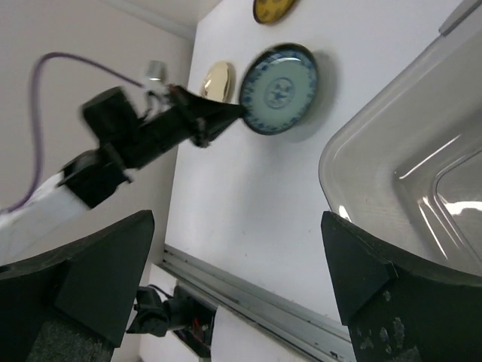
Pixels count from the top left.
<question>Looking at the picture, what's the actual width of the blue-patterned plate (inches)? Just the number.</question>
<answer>5.8</answer>
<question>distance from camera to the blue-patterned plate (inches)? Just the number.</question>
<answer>18.7</answer>
